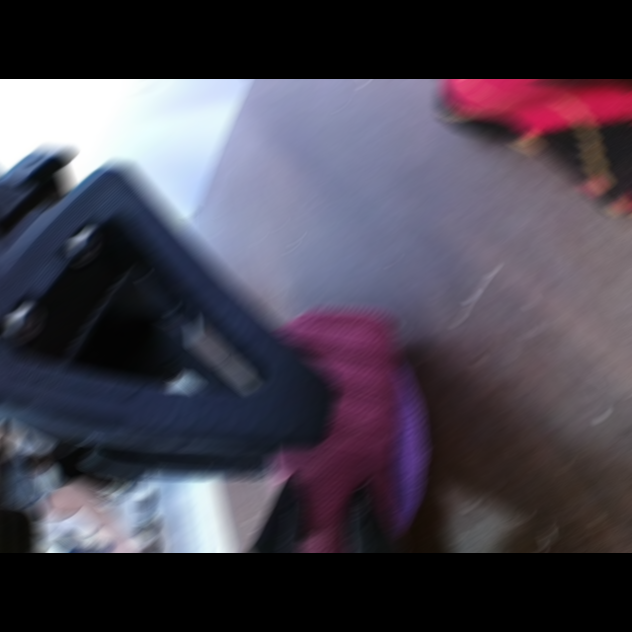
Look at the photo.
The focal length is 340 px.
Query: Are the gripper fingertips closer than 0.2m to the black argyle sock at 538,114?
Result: yes
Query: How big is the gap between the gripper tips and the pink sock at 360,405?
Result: 0.03m
